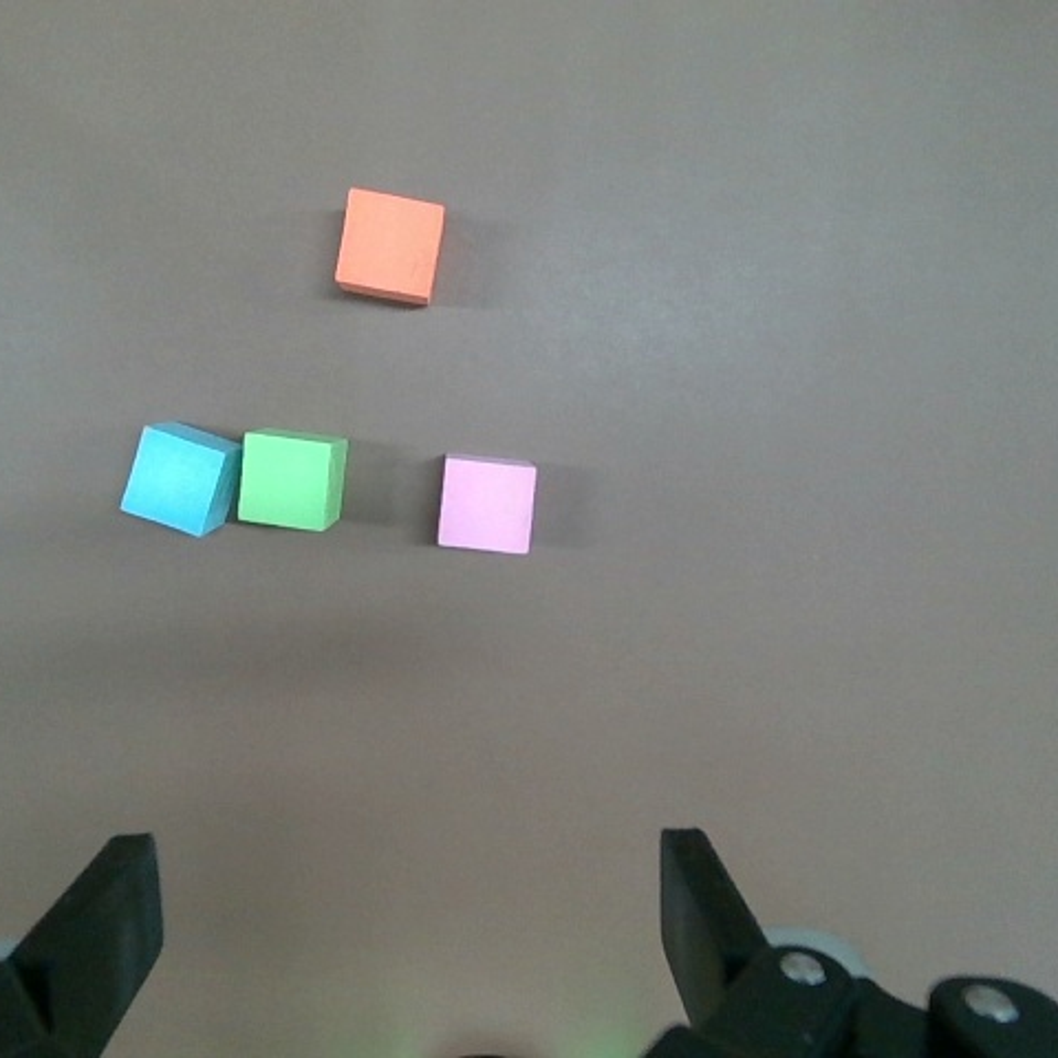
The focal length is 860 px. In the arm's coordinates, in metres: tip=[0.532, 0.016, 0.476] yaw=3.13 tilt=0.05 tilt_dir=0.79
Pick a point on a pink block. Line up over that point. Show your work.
Pink block: at (490, 494)
Going straight down, the gripper lands at: (468, 524)
Gap right in the picture ≈ 0.015 m
Gap up in the picture ≈ 0.020 m
Picture right, in the arm's axes = (cos(yaw), sin(yaw)) = (cos(3.13), sin(3.13)) = (-1.000, 0.012)
Picture up, in the arm's axes = (-sin(yaw), cos(yaw)) = (-0.012, -1.000)
Move = gap right × picture right + gap up × picture up = 0.015 × (-1.000, 0.012) + 0.020 × (-0.012, -1.000) = (-0.015, -0.020) m
Target = tip + move = (0.532, 0.016) + (-0.015, -0.020) = (0.517, -0.004) m
Length of the move = √((-0.015)² + (-0.020)²) = 0.025 m
Lined up already (within 0.02 m)? 0.025 ≥ 0.02, so no
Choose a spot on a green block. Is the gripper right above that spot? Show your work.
Green block: at (294, 472)
Going straight down, the gripper lands at: (468, 524)
Gap right in the picture ≈ -0.116 m
Gap up in the picture ≈ 0.037 m
Picture right, in the arm's axes = (cos(yaw), sin(yaw)) = (cos(3.13), sin(3.13)) = (-1.000, 0.012)
Picture up, in the arm's axes = (-sin(yaw), cos(yaw)) = (-0.012, -1.000)
Move = gap right × picture right + gap up × picture up = -0.116 × (-1.000, 0.012) + 0.037 × (-0.012, -1.000) = (0.116, -0.038) m
Target = tip + move = (0.532, 0.016) + (0.116, -0.038) = (0.648, -0.022) m
Length of the move = √(0.116² + (-0.038)²) = 0.122 m
Lined up (within 0.02 m)? 0.122 ≥ 0.02, so no
